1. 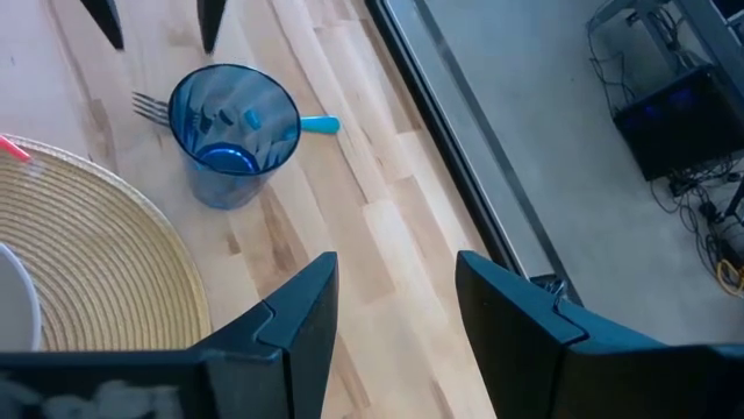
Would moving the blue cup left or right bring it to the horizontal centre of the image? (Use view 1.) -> Right
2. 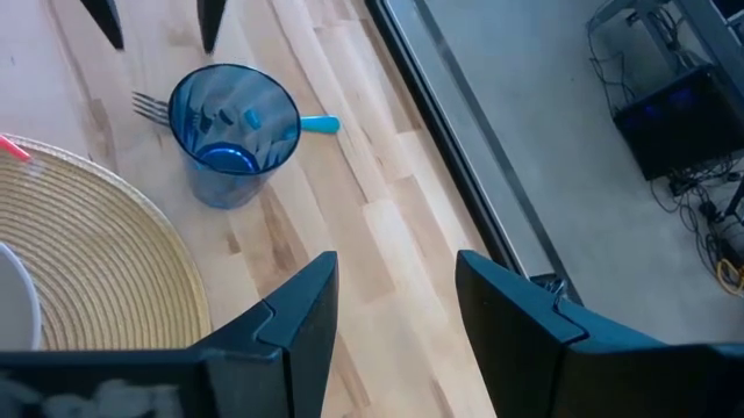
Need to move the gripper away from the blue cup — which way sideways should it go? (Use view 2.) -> Right
